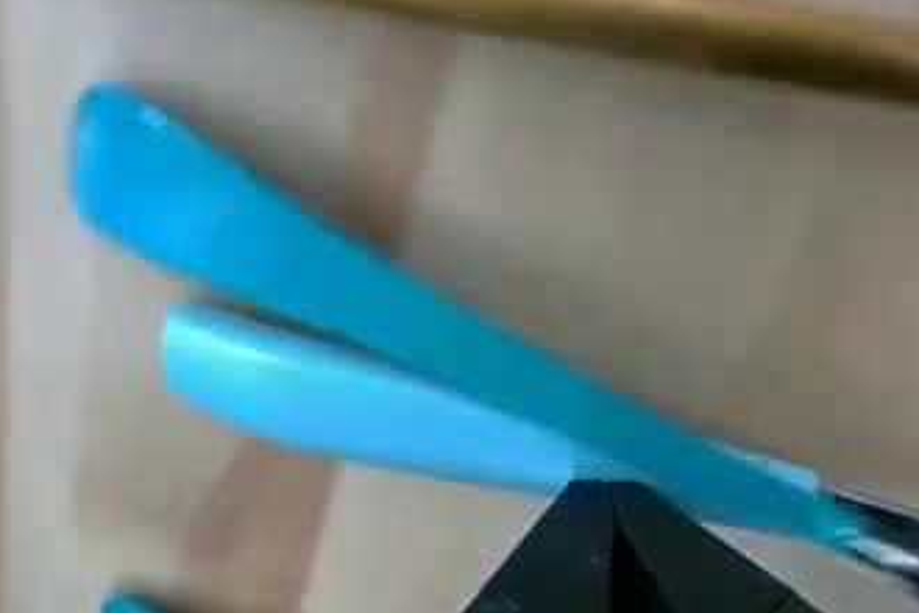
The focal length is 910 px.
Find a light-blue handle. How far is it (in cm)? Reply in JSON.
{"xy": [179, 204], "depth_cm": 11.2}
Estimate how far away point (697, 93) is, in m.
0.094
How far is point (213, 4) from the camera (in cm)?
10.5
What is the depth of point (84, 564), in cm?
15.4
